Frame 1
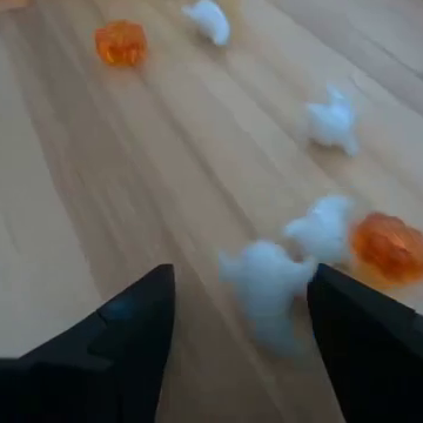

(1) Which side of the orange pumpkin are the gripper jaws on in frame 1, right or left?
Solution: Left
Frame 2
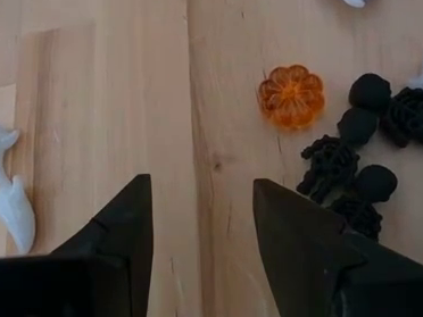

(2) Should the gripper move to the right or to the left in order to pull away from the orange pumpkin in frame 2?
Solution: Left
